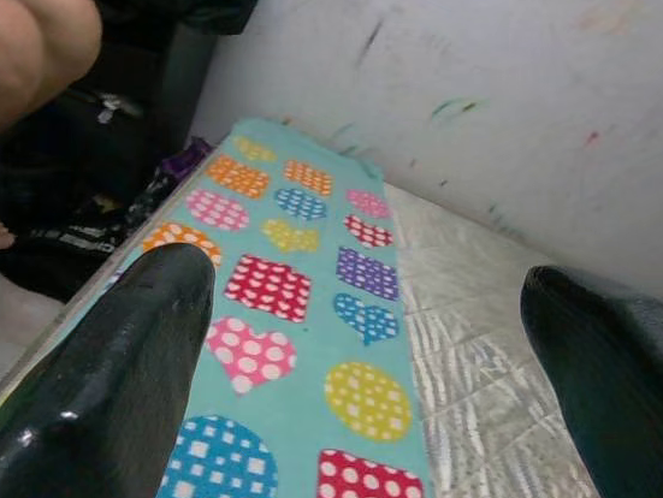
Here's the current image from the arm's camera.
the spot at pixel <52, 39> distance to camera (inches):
26
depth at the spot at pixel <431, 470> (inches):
24
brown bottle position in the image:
no brown bottle visible
